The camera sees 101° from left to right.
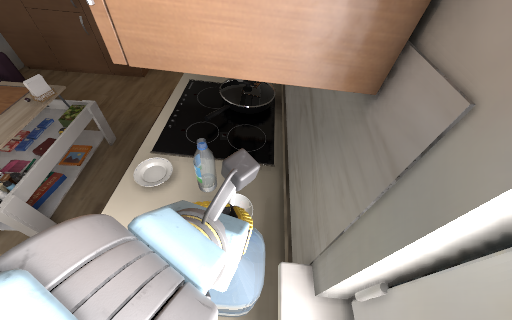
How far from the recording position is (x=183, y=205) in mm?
212

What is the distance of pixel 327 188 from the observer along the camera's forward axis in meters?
0.408

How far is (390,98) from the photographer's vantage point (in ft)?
0.802

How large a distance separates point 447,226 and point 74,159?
2.304 metres

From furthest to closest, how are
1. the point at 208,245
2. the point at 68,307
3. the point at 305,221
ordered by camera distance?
the point at 305,221 > the point at 208,245 > the point at 68,307

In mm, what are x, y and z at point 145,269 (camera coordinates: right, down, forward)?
(-48, 48, 93)

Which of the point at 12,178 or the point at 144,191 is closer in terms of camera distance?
the point at 144,191

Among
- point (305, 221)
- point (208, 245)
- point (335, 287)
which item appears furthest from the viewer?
point (305, 221)

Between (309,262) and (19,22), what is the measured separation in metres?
3.770

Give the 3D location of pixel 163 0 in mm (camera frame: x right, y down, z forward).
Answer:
(-91, -158, 210)

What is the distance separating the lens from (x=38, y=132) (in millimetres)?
1602

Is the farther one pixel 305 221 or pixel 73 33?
pixel 73 33

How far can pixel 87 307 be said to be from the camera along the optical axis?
7.4cm

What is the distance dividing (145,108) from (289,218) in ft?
7.832

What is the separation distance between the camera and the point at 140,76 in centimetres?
288.6

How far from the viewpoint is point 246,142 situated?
97.5cm

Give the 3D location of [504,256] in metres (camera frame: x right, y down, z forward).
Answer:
(0.198, 0.077, 0.169)

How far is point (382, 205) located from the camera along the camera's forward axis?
244 millimetres

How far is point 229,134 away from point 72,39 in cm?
284.0

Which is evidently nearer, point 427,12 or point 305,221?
point 427,12

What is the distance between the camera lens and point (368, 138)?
11.10 inches

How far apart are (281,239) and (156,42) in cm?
64.1
